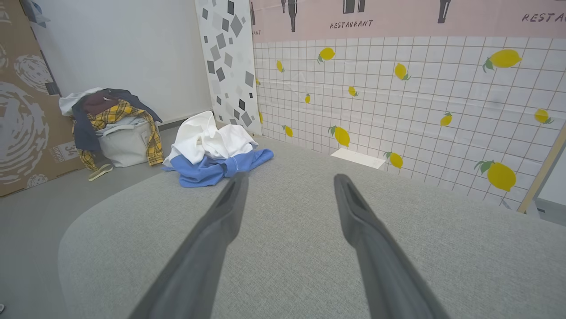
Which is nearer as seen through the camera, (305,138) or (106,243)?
(106,243)

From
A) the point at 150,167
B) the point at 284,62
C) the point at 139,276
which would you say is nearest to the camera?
the point at 139,276

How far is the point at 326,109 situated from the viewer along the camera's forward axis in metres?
1.038

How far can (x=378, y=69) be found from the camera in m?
0.828

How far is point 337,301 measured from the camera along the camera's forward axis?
8.82 inches

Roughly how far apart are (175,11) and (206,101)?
71.7 cm

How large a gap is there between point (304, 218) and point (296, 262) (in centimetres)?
7.4

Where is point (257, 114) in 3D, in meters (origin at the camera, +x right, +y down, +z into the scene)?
(-0.165, -0.277, 1.367)

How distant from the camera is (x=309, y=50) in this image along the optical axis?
97.7 cm

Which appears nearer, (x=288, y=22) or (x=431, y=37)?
(x=431, y=37)

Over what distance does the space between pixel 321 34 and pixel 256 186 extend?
791 millimetres

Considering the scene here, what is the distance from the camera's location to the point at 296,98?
3.687 ft

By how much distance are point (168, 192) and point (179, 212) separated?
79 millimetres

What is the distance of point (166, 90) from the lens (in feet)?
5.716

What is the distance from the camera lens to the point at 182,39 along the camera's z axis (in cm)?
168.4

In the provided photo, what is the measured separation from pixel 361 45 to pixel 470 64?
0.362 m

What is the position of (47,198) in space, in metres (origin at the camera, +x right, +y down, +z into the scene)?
(-1.221, 0.207, 1.074)

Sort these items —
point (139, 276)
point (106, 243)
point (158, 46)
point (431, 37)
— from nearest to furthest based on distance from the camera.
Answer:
point (139, 276) → point (106, 243) → point (431, 37) → point (158, 46)

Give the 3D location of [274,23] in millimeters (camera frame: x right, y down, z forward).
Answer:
(-43, -645, 1038)

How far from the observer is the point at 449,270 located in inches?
9.54

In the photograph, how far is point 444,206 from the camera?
1.129 ft

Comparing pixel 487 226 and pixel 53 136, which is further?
pixel 53 136

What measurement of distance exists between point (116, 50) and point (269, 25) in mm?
1102
